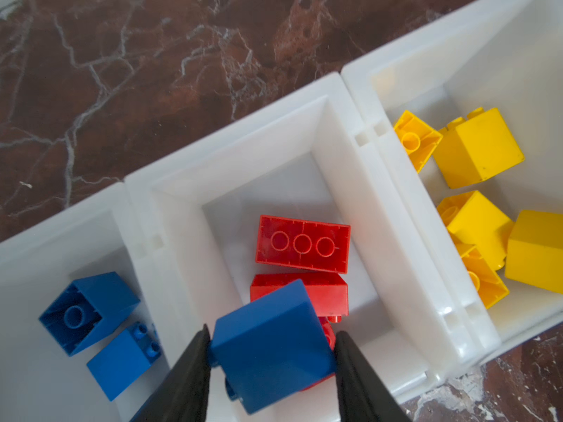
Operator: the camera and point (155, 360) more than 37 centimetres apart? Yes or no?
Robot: no
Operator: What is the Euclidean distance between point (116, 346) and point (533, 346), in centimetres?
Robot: approximately 31.2 centimetres
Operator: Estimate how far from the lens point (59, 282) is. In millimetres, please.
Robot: approximately 181 millimetres
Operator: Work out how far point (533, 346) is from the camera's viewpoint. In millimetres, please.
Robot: approximately 185 millimetres
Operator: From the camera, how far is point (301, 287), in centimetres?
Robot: approximately 8.4 centimetres
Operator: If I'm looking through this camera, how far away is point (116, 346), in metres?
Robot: approximately 0.172 metres
